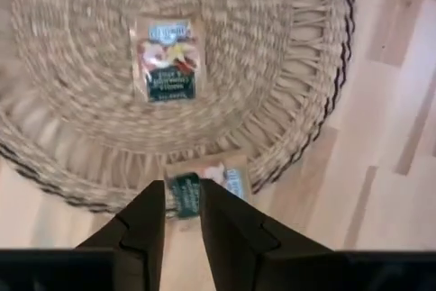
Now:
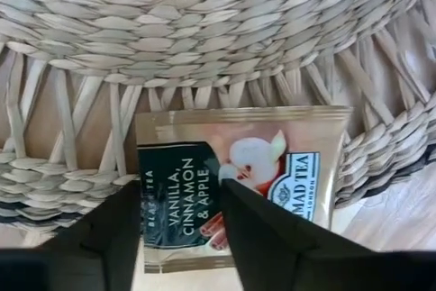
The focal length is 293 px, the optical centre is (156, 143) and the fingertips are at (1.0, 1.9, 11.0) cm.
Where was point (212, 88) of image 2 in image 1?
[193, 150]
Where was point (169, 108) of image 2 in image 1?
[178, 160]
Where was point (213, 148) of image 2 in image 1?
[197, 173]
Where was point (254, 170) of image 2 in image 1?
[216, 178]
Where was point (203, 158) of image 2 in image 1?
[193, 178]
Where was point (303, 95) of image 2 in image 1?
[229, 146]
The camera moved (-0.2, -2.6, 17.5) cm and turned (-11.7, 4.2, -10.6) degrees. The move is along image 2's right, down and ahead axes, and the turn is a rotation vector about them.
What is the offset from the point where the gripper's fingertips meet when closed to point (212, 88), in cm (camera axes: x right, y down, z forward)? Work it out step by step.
In image 1: (193, 150)
Lens distortion: small
Corrected for the turn = (193, 150) rotated by (11.7, -4.2, 10.6) degrees = (175, 95)
Shift in x = 175 - 212 = -37 px
Pixels from centre = 175 - 156 = 19 px
Depth = (focal length × move right - pixels from centre × move ahead) / shift = (293 × (-0.2) - 19 × 17.5) / (-37) = (-58.6 - 332.5) / (-37) = -391.1 / (-37) = 10.6 cm
Right of the camera = (x - centre x) × depth / focal length = (212 - 156) × 10.6 / 293 = 2.0 cm
Down from the camera = (y - centre y) × depth / focal length = (88 - 143) × 10.6 / 293 = -2.0 cm
Offset = (right, down, depth) - fingertips = (2.0, -2.0, 10.6) - (1.0, 1.9, 11.0) = (1.0, -3.9, -0.4) cm
Would the fingertips close on that exact spot? no
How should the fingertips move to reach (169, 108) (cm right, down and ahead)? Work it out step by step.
In image 1: (178, 160)
Lens distortion: small
Corrected for the turn = (178, 160) rotated by (11.7, -4.2, 10.6) degrees = (159, 102)
Shift in x = 159 - 169 = -10 px
Pixels from centre = 159 - 156 = 3 px
Depth = (focal length × move right - pixels from centre × move ahead) / shift = (293 × (-0.2) - 3 × 17.5) / (-10) = (-58.6 - 52.5) / (-10) = -111.1 / (-10) = 11.1 cm
Right of the camera = (x - centre x) × depth / focal length = (169 - 156) × 11.1 / 293 = 0.5 cm
Down from the camera = (y - centre y) × depth / focal length = (108 - 143) × 11.1 / 293 = -1.3 cm
Offset = (right, down, depth) - fingertips = (0.5, -1.3, 11.1) - (1.0, 1.9, 11.0) = (-0.5, -3.2, 0.1) cm
Would the fingertips close on that exact spot? no
